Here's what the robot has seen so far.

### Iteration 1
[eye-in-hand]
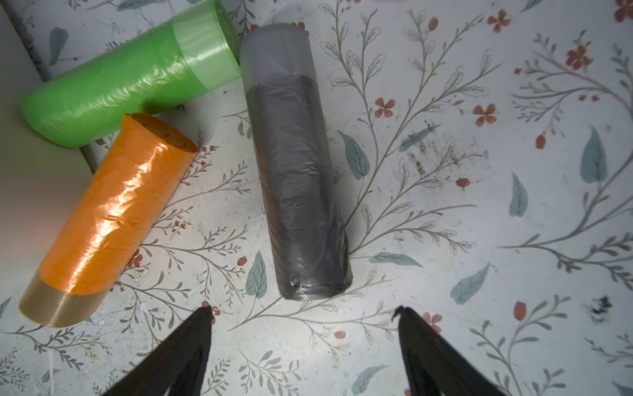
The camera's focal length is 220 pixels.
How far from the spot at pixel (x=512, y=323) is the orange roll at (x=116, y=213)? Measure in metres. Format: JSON {"estimate_m": 0.262}

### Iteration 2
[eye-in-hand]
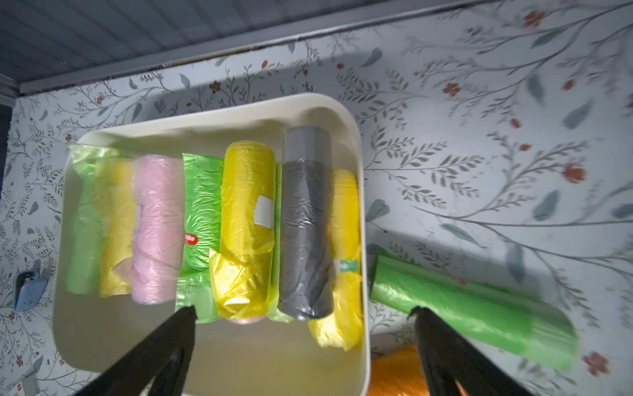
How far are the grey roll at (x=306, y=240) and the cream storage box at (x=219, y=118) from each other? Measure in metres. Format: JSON {"estimate_m": 0.153}
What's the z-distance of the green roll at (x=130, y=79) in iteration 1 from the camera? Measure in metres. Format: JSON {"estimate_m": 0.140}
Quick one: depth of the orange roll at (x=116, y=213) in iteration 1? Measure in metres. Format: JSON {"estimate_m": 0.139}
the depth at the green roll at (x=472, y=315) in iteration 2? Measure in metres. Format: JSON {"estimate_m": 0.184}
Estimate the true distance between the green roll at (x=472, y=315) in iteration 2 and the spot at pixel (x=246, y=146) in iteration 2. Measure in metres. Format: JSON {"estimate_m": 0.234}
